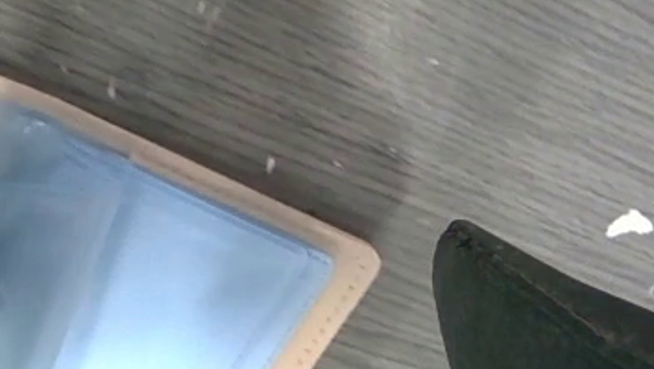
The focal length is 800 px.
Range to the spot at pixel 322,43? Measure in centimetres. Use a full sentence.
Seen from the camera, the spot at pixel 322,43 lies at a depth of 15.0 centimetres.

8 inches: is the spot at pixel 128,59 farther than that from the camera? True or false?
False.

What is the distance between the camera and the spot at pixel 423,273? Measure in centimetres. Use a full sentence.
The estimated depth of the spot at pixel 423,273 from the camera is 17.9 centimetres.

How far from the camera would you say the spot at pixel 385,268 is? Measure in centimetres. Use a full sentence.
Looking through the camera, the spot at pixel 385,268 is about 17.6 centimetres away.

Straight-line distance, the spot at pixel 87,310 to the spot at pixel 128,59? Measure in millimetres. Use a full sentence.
The straight-line distance between the spot at pixel 87,310 and the spot at pixel 128,59 is 50 millimetres.

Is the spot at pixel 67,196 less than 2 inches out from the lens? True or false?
False.

